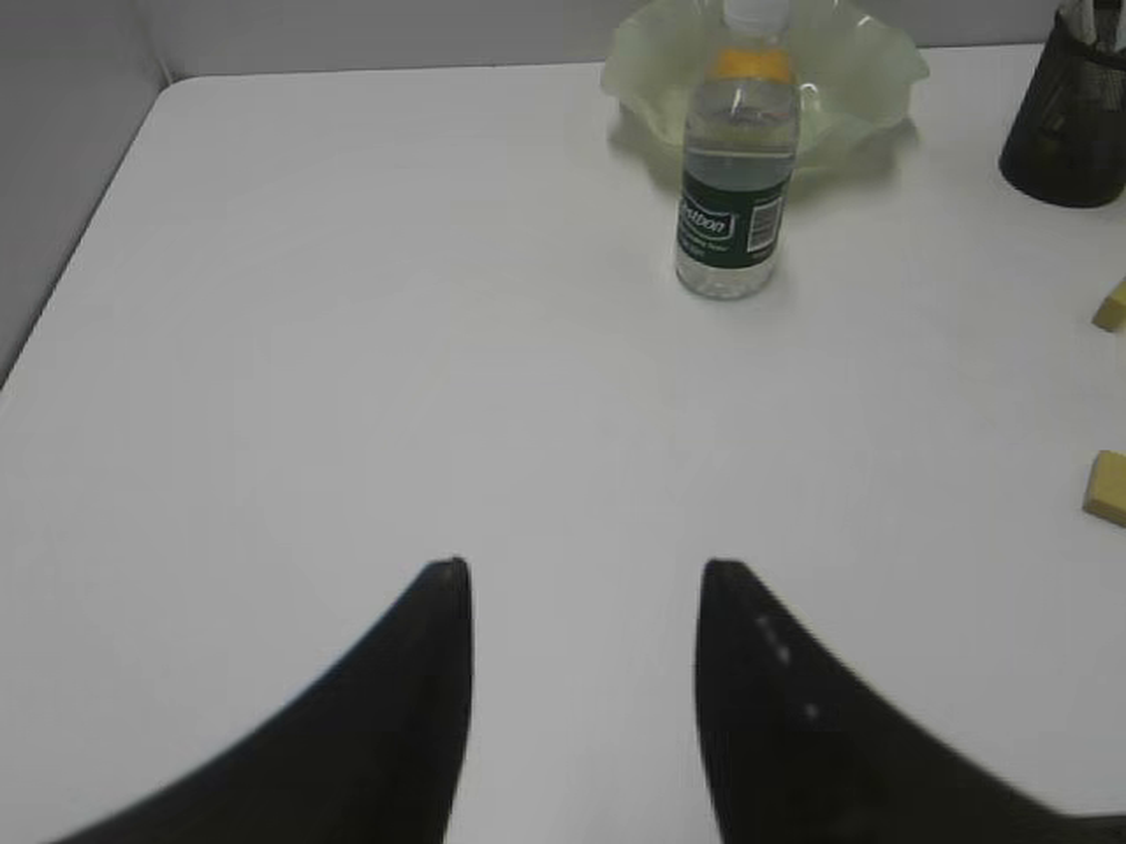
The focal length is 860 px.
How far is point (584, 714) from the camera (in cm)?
34.3
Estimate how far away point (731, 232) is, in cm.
46.6
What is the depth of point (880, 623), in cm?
36.7
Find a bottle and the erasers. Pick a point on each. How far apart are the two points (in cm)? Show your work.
Bottle: pixel (738, 196), depth ~ 45.1 cm
Erasers: pixel (1107, 487), depth ~ 40.0 cm
Difference across the image ~ 21.5 cm
Depth difference = 45.1 - 40.0 = 5.1 cm
Total distance = sqrt(difference across the image**2 + depth difference**2) = sqrt(21.5**2 + 5.1**2) = 22.1 cm
